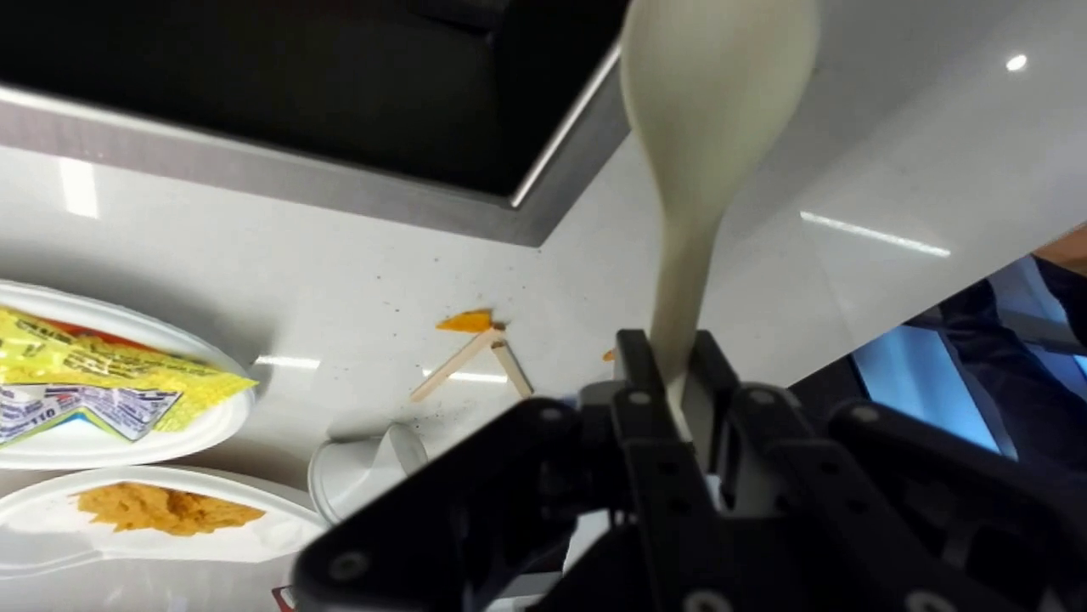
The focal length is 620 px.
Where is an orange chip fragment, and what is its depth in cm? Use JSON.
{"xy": [466, 322], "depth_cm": 24.2}
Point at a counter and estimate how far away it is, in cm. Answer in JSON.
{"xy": [552, 289], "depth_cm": 23.2}
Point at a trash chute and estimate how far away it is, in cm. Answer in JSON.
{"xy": [340, 185], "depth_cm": 16.9}
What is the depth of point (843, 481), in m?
0.10
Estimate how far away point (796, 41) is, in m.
0.13
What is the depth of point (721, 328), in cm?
27.9
